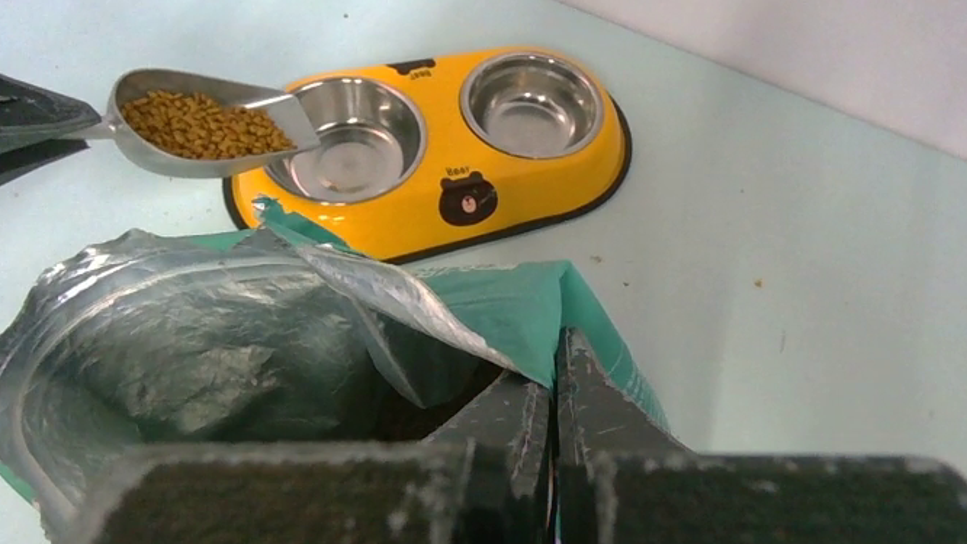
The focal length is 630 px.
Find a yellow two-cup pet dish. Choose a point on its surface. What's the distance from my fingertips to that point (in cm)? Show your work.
Where the fingertips would meet: at (556, 341), depth ≈ 14.9 cm
Yellow two-cup pet dish: at (474, 151), depth ≈ 54.4 cm
Ahead = object depth - fingertip depth = 54.4 - 14.9 = 39.5 cm
Right of the fingertips ≈ -7.3 cm
Down from the fingertips ≈ -12.0 cm
Straight-line distance = √(ahead² + right² + down²) = √(39.5² + (-7.3)² + (-12.0)²) = 41.9 cm
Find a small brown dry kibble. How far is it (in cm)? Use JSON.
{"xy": [188, 125], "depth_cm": 42.1}
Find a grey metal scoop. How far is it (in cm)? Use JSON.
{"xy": [234, 93], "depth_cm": 46.2}
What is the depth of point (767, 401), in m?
0.523
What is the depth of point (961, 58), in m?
0.614
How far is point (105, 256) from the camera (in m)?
0.147
